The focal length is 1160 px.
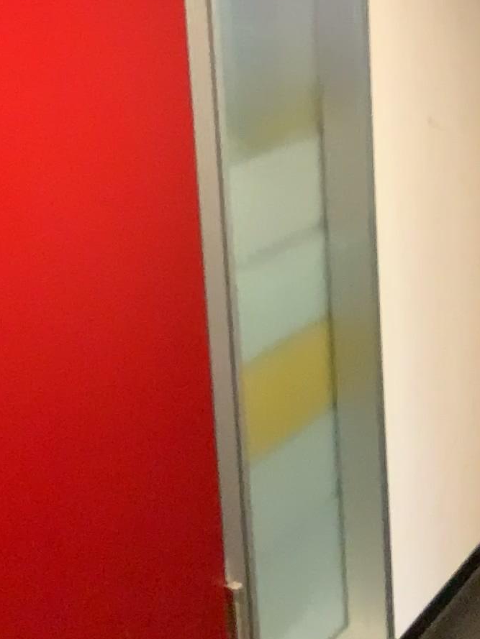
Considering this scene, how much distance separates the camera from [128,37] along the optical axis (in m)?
1.44

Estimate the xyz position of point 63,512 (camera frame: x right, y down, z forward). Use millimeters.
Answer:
(-218, 236, 1467)

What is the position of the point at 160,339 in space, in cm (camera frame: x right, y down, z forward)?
(-11, 3, 159)

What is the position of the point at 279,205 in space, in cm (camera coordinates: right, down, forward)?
(7, -19, 198)

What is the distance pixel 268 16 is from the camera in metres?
1.94

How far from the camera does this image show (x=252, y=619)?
6.64ft

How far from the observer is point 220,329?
172 cm

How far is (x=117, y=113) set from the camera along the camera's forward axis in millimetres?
1442

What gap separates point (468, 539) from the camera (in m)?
2.64

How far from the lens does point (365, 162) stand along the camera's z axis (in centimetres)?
202

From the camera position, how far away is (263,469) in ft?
6.71

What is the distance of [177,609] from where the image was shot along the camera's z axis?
1.72 m
